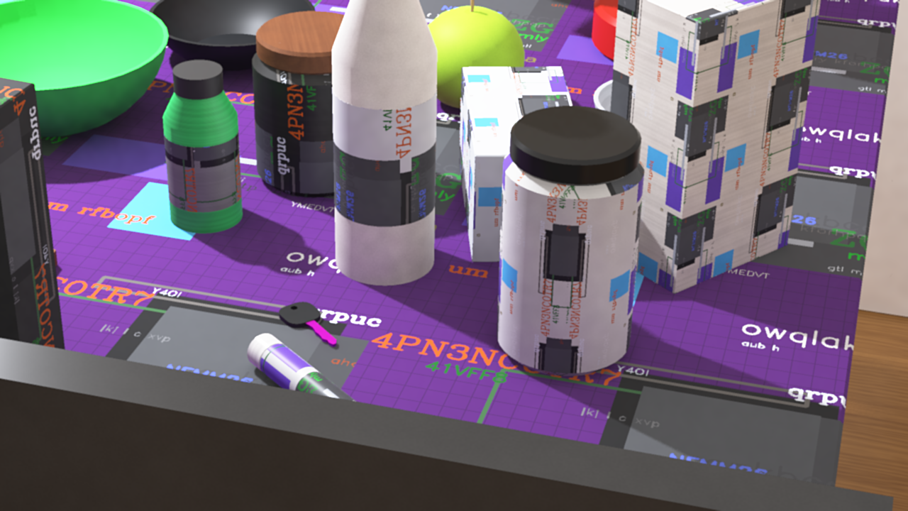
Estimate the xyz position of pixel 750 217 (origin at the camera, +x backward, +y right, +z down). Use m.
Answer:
(-1.020, 0.179, -0.023)

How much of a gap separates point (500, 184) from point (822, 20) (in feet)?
1.607

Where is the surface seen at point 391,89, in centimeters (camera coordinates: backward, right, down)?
(-94.3, -3.5, -9.3)

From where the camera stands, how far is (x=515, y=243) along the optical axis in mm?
896

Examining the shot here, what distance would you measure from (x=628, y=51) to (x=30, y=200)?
13.75 inches

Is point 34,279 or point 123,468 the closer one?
point 123,468

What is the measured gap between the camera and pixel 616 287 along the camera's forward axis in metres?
0.902

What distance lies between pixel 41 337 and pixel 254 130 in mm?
347

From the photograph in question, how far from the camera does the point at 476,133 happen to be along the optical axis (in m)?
1.021

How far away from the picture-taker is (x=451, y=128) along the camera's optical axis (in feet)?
3.916

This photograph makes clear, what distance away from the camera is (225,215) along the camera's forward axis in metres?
1.057

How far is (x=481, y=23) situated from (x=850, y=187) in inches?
10.91

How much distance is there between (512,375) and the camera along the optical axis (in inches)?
36.50

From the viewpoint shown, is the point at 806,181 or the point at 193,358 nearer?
the point at 193,358

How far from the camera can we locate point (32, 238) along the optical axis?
0.845 meters

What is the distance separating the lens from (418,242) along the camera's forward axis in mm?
1001

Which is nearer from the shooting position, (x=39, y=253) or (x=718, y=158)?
(x=39, y=253)

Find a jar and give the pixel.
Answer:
(569, 239)
